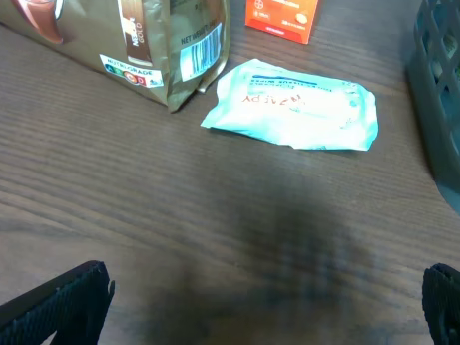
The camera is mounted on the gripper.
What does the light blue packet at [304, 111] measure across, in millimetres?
approx. 58 millimetres
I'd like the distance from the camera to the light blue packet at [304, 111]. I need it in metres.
approx. 0.234 metres
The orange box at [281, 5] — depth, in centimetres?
approx. 30.2 centimetres
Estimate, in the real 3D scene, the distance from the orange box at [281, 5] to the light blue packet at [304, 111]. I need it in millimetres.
approx. 130 millimetres
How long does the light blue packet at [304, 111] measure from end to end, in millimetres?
approx. 126 millimetres
